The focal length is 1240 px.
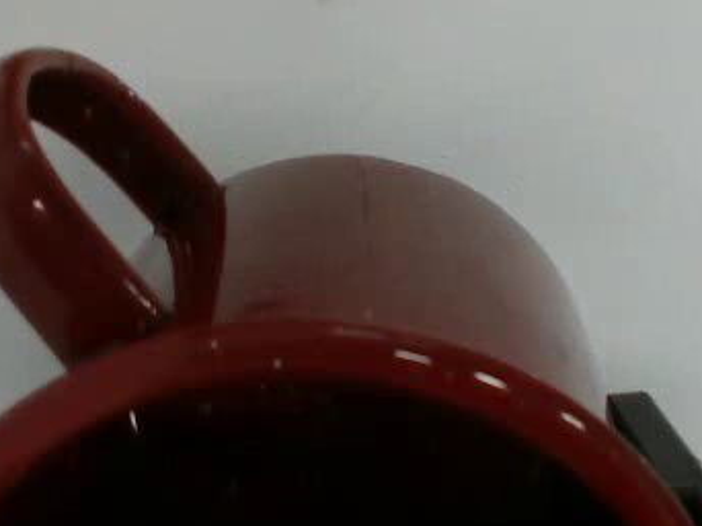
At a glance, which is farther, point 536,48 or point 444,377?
point 536,48

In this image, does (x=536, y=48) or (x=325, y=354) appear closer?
(x=325, y=354)

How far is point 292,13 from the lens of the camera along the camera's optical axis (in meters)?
0.300

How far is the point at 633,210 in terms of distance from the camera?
0.951 ft

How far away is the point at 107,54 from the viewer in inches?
12.13

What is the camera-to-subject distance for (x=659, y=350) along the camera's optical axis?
11.45 inches

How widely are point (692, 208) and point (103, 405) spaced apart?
194mm

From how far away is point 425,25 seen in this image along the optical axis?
0.295m

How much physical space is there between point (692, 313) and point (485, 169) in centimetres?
6.0

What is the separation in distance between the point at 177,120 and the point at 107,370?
0.612 feet

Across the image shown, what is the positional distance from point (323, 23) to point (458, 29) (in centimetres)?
3.2

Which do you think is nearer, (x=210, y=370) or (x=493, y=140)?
(x=210, y=370)

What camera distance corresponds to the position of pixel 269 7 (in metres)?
0.301

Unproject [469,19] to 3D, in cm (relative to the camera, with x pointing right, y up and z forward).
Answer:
(2.8, 5.7, 29.4)

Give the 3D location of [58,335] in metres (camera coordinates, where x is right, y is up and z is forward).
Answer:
(-0.033, -0.008, 0.141)

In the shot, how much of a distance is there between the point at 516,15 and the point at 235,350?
0.616ft

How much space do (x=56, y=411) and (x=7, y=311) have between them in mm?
197

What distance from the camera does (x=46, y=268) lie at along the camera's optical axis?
13.9 centimetres

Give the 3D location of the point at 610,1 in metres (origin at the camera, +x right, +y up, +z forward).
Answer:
(0.060, 0.060, 0.288)

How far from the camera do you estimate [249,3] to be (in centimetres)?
30.2

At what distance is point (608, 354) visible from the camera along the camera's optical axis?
0.960 ft
